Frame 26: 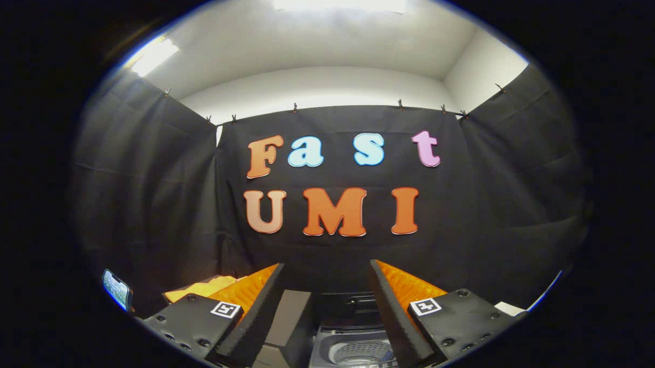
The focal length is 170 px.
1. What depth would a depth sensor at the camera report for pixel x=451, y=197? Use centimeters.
~92.7 cm
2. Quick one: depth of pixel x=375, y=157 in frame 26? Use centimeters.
~105.9 cm
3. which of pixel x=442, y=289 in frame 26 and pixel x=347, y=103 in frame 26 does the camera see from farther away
pixel x=347, y=103 in frame 26
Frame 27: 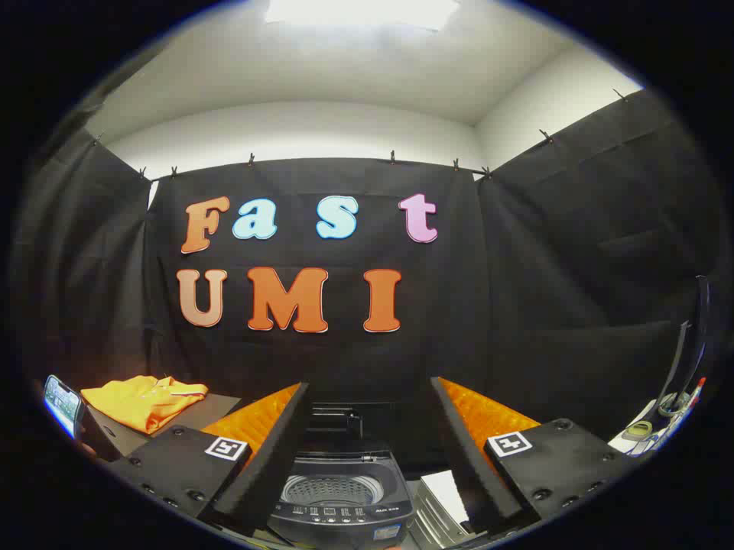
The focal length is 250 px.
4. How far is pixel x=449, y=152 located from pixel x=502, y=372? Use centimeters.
~199.5 cm
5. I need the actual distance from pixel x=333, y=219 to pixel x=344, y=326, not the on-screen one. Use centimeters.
~58.6 cm
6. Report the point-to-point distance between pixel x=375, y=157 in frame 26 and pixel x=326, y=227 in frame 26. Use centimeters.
~58.0 cm
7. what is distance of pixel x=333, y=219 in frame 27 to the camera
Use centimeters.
~115.2 cm
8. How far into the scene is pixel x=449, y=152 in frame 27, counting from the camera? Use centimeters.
~183.3 cm
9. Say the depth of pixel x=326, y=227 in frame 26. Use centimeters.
~100.9 cm
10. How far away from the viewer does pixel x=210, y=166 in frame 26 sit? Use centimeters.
~108.2 cm
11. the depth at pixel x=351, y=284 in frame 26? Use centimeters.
~91.0 cm
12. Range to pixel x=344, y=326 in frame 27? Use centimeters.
~107.6 cm
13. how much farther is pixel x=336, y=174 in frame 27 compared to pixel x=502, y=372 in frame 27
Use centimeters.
~21.4 cm
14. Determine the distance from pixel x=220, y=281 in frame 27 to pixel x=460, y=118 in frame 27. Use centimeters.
~266.2 cm
